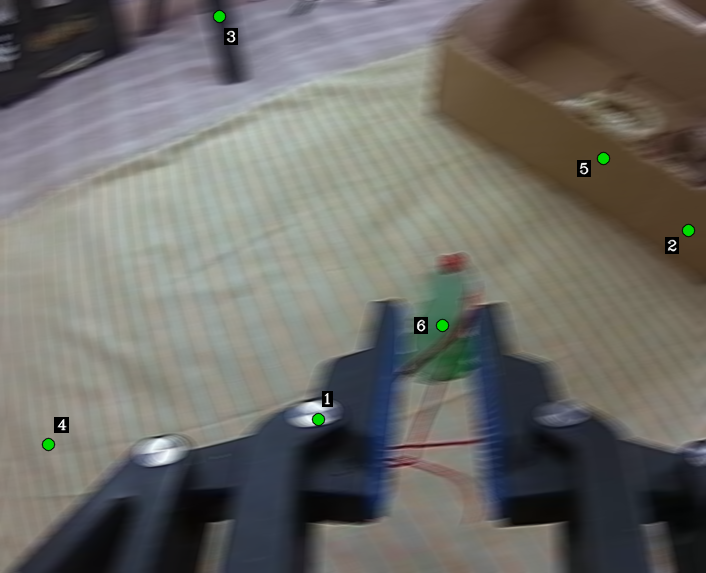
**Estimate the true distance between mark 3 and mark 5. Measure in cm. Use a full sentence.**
Mark 3 and mark 5 are 28.9 cm apart.

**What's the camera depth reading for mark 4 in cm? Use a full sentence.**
Mark 4 sits 20.2 cm from the camera.

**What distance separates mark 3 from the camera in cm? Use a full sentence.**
The camera is separated from mark 3 by 32.9 cm.

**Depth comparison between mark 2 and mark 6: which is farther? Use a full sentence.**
Between mark 2 and mark 6, the more distant from the lens is mark 2.

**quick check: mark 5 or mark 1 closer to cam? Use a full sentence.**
Measured from the camera, the closer of mark 5 and mark 1 is mark 1.

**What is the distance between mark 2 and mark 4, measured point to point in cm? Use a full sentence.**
The 3D distance between mark 2 and mark 4 comes to 33.8 cm.

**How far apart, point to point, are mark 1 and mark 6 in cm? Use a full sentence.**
A straight line from mark 1 to mark 6 would be 4.6 cm long.

